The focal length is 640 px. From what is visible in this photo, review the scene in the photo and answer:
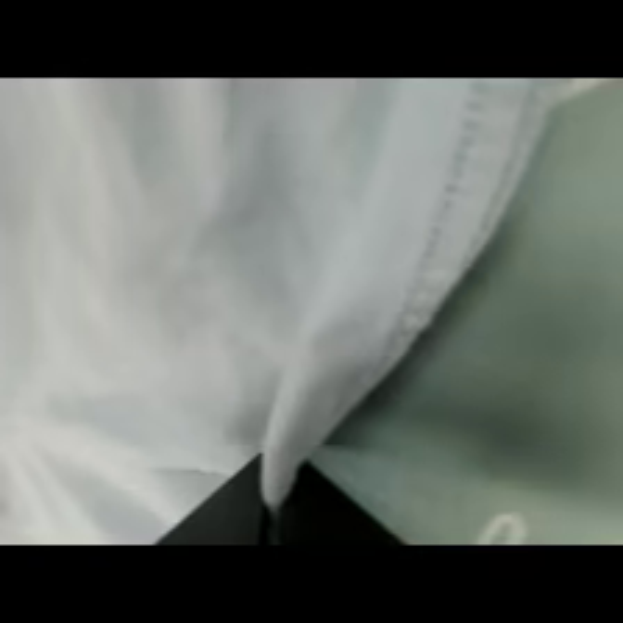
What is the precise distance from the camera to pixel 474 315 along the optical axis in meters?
0.13

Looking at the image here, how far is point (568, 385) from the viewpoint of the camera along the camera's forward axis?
123 millimetres

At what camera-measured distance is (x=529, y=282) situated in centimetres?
11.8

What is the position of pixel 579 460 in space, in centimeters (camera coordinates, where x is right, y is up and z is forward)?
(6.3, -2.3, 13.0)

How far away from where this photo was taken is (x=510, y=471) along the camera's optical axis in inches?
5.57

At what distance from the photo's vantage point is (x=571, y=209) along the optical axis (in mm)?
107

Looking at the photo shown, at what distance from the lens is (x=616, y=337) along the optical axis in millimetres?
114

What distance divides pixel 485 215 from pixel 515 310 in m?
0.02

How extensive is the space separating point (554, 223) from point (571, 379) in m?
0.03

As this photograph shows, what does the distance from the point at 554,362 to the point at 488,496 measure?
0.133 feet

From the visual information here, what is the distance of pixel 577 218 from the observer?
107 millimetres

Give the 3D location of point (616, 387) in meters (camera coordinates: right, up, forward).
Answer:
(0.064, -0.008, 0.119)

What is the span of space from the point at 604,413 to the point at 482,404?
23 millimetres

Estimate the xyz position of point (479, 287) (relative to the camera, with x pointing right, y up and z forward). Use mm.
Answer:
(41, 11, 124)

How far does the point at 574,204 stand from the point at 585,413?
0.04 m

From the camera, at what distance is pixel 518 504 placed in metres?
0.14

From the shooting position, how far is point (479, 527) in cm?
15.3
